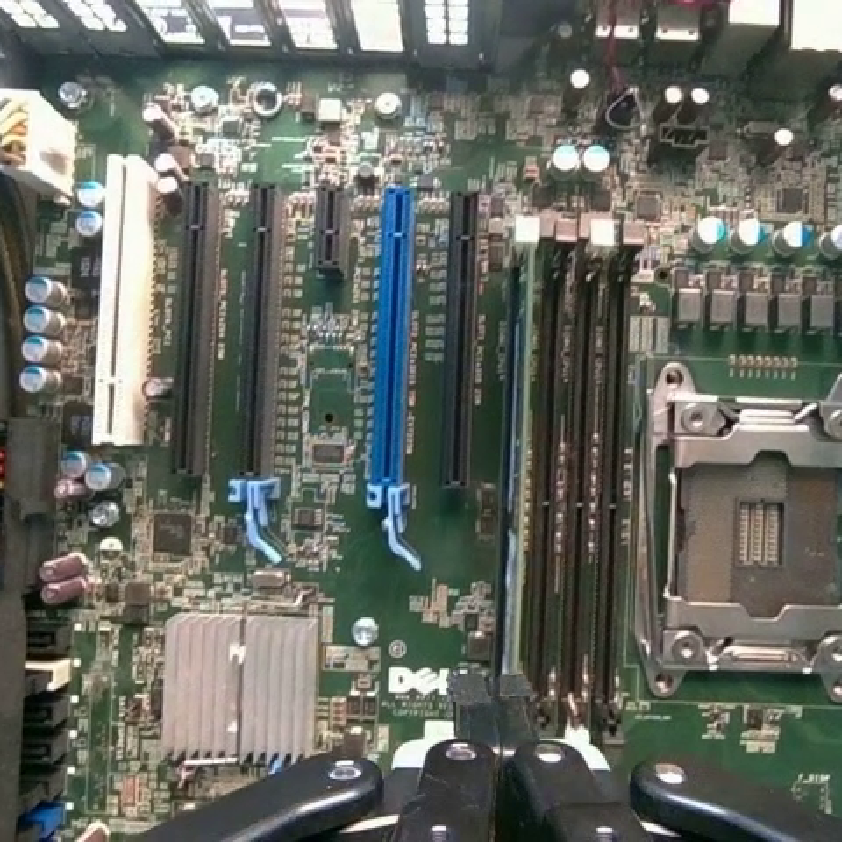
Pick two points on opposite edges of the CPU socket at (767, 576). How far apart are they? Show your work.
Physical size ≈ 8.4 cm
Edges: (767, 400), (767, 672)
Size in the image = 672 - 400 = 272 px
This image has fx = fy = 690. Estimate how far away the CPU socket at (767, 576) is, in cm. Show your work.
Depth = focal length · physical size / size in the image = 690 · 8.4 / 272 = 21.3 cm
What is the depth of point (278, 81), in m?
0.219
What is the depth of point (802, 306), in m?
0.216
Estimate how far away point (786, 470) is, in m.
0.214
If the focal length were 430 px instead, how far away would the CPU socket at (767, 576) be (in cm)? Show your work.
Depth = focal length · physical size / size in the image = 430 · 8.4 / 272 = 13.3 cm
